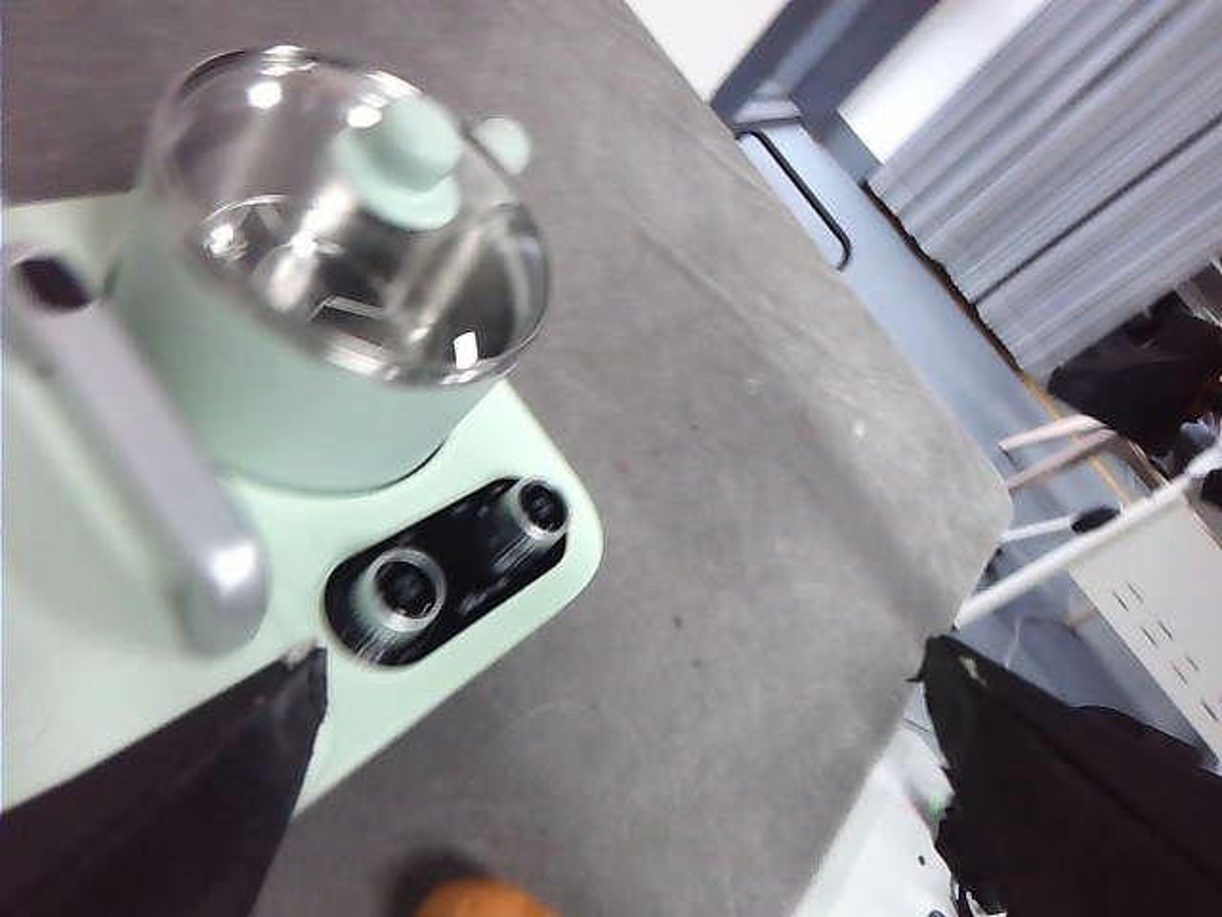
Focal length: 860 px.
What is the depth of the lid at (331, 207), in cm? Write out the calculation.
True size: about 15.5 cm
Edge pixels: (152, 140), (545, 288)
Size in the image = sqrt((545 - 152)^2 + (288 - 140)^2) = 420 px
Distance = focal length * true size / size in the image = 860 * 15.5 / 420 = 31.7 cm
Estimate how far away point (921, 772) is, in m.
0.581
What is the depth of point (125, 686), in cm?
25.6
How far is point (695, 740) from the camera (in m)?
0.484
